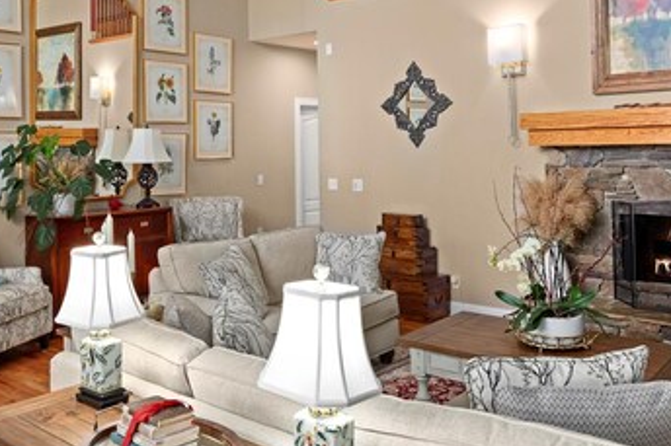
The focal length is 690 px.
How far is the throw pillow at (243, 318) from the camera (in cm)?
273.8
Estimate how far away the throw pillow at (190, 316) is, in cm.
305.9
